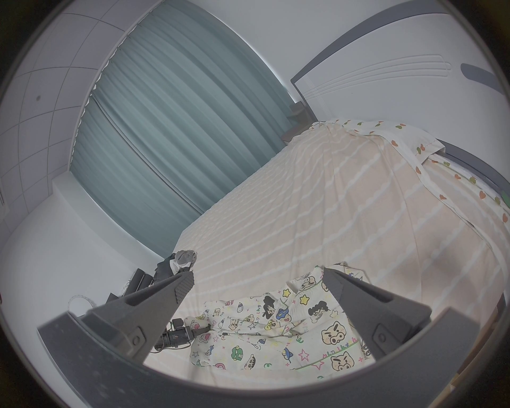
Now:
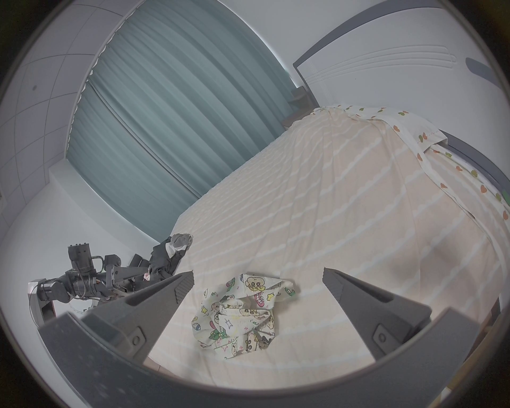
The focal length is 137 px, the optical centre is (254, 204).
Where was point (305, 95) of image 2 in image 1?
[304, 110]
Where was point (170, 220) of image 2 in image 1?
[173, 235]
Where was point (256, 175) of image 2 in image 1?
[258, 191]
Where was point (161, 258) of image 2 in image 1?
[166, 274]
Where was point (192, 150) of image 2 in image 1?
[195, 167]
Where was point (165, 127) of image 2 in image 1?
[168, 144]
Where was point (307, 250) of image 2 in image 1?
[312, 268]
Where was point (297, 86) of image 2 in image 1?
[295, 101]
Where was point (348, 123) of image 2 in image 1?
[347, 139]
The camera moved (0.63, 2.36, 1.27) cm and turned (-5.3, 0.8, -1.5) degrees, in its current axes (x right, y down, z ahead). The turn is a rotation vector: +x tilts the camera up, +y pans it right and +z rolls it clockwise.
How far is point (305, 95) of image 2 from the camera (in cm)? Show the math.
Same point in image 1: (304, 110)
Lens distortion: too large to triangulate
Depth by eye ≈ 98.9 cm
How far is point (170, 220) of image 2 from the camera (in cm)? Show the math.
Same point in image 1: (173, 235)
Lens distortion: too large to triangulate
Depth by eye ≈ 207.1 cm
